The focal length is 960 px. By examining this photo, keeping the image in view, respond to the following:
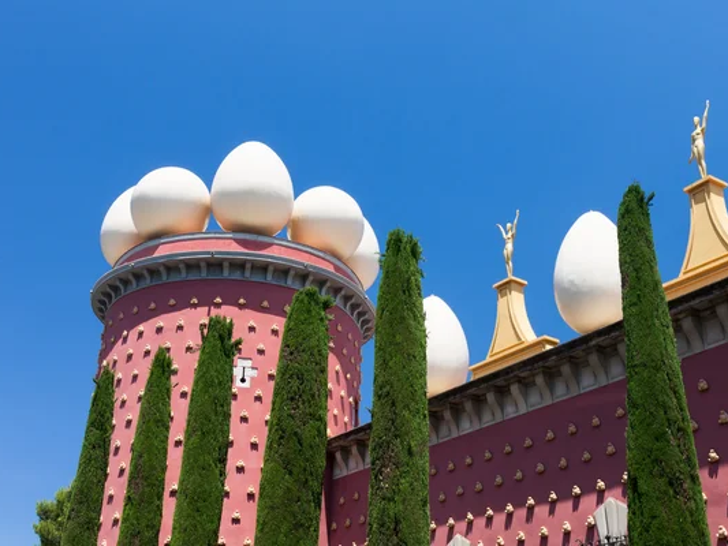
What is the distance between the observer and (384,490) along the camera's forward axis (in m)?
16.3

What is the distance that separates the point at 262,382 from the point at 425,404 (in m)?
10.6

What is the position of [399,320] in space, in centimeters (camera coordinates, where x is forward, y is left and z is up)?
(1784, -66, -88)

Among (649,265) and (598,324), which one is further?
(598,324)

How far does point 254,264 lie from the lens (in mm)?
28087

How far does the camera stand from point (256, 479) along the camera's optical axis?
26098 mm

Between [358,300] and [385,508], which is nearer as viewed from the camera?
[385,508]

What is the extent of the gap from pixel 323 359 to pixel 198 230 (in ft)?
37.9

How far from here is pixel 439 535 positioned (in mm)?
21912

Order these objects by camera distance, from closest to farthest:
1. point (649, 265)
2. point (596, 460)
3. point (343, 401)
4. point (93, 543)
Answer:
point (649, 265), point (596, 460), point (93, 543), point (343, 401)

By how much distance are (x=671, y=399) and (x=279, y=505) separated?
7188 mm

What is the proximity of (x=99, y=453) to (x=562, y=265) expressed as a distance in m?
12.1

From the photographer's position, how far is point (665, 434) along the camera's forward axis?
14.3 m

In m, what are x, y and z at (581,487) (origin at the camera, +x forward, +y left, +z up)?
(18.89, -4.29, -4.25)

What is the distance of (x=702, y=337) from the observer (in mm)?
17603

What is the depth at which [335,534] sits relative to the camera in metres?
25.5

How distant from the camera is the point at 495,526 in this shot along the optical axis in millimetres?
20582

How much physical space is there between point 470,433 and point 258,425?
278 inches

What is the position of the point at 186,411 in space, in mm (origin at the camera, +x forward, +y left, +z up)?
(26537, 4890, -3819)

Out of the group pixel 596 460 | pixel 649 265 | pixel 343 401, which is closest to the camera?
pixel 649 265

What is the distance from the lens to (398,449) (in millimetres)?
16539

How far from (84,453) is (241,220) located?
8.54m

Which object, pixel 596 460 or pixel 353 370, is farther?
pixel 353 370
